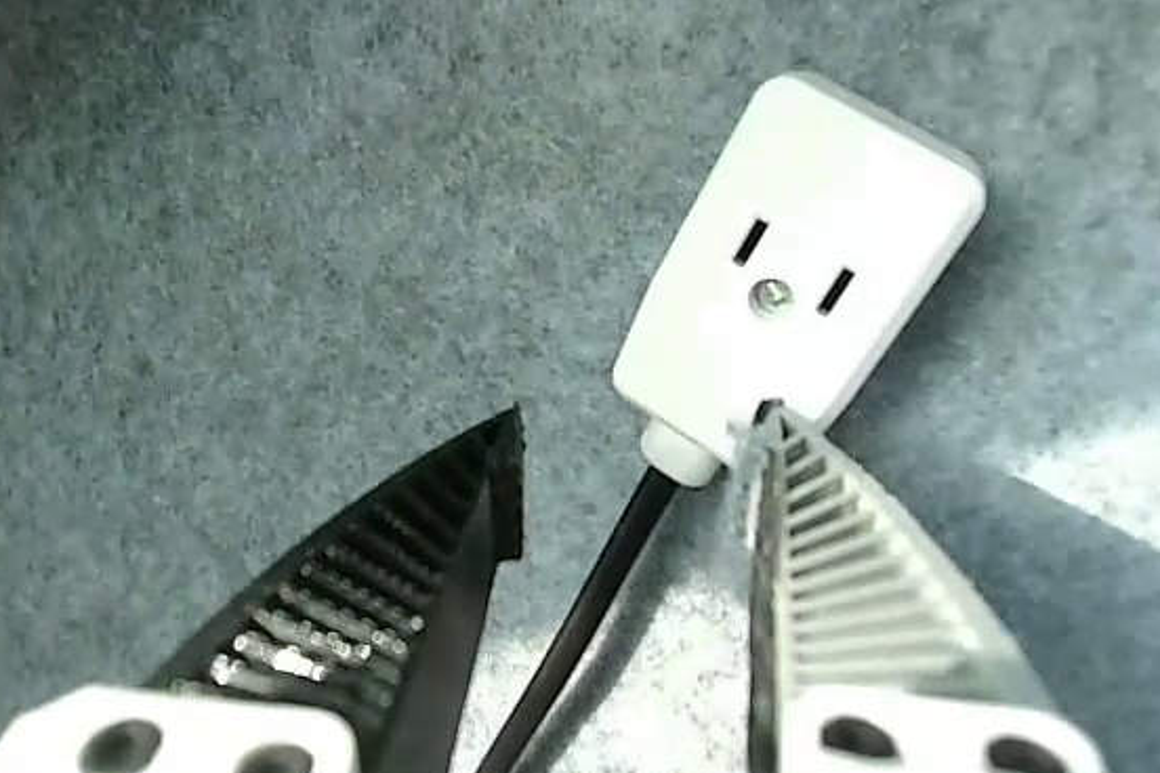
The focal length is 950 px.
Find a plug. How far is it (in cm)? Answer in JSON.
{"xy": [831, 215], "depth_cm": 10.1}
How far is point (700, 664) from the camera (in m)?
0.133
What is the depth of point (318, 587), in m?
0.094
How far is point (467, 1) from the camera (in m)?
0.130
